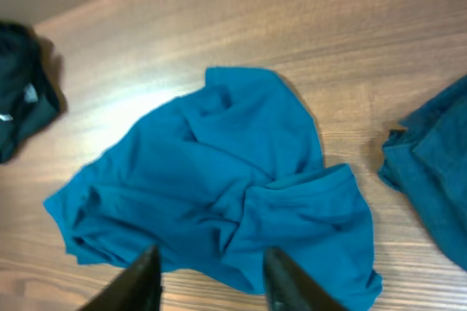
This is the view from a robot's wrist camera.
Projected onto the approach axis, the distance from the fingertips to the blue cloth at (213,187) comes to 13 in.
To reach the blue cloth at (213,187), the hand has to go left.
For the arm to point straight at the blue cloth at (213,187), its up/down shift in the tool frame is 7 in down.
